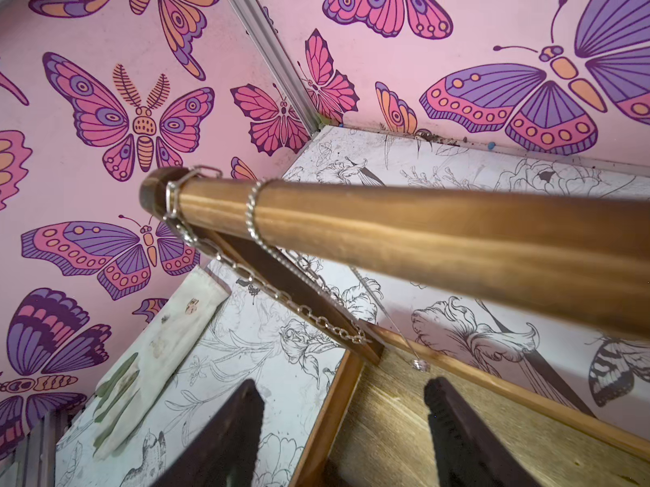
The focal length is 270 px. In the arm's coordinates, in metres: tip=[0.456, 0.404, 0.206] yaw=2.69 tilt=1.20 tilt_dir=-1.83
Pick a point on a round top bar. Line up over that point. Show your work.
Round top bar: at (423, 236)
Going straight down, the gripper lands at: (442, 446)
Offset right in the image: about 0.042 m (measured in the arm's xy plane; from this camera angle, the point appears left of the landing spot)
Offset up in the image: about 0.008 m
Image right, in the arm's axes = (cos(yaw), sin(yaw)) = (cos(2.69), sin(2.69)) = (-0.900, 0.436)
Image up, in the arm's axes = (-sin(yaw), cos(yaw)) = (-0.436, -0.900)
Move = offset right * image right + offset up * image up = 0.042 * (-0.900, 0.436) + 0.008 * (-0.436, -0.900) = (-0.041, 0.011) m
Target = tip + move = (0.456, 0.404) + (-0.041, 0.011) = (0.415, 0.415) m
Length of the move = sqrt((-0.041)^2 + 0.011^2) = 0.042 m
Lined up to begin with (within 0.02 m)? 0.042 >= 0.02, so no
